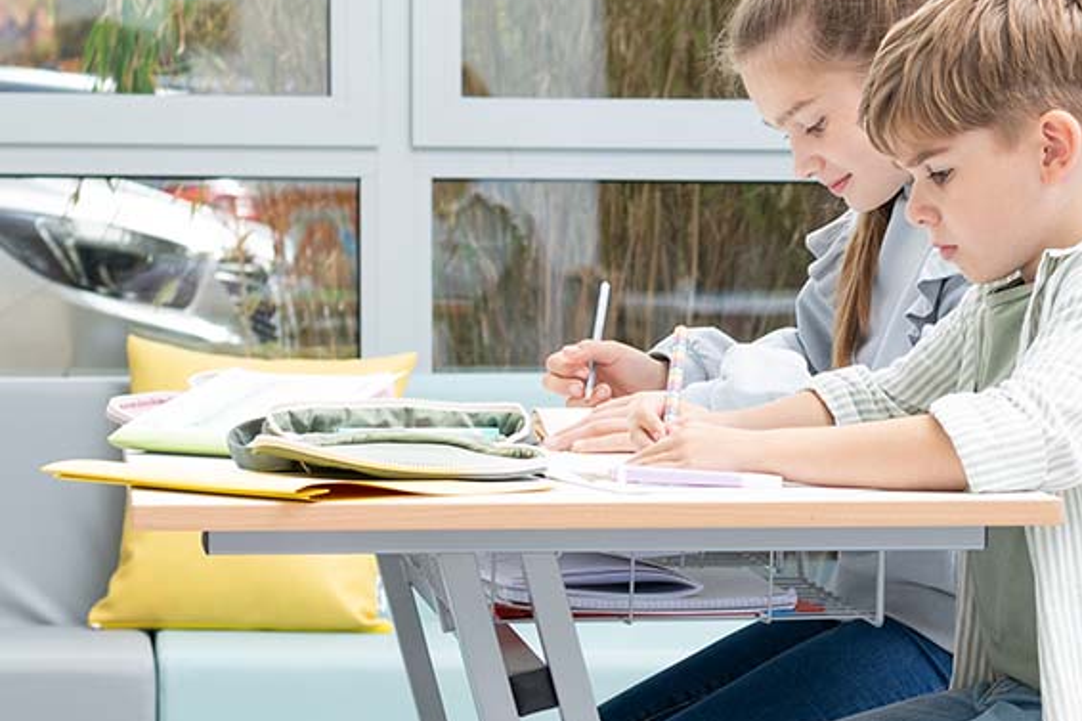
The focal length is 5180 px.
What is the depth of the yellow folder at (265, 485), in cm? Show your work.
Edges: (44, 466), (537, 492)
Physical span ≈ 33.2 cm
Span in pixels = sqrt((537 - 44)^2 + (492 - 466)^2) = 494 px
Distance = focal length * physical span / span in pixels = 5180 * 33.2 / 494 = 348.1 cm
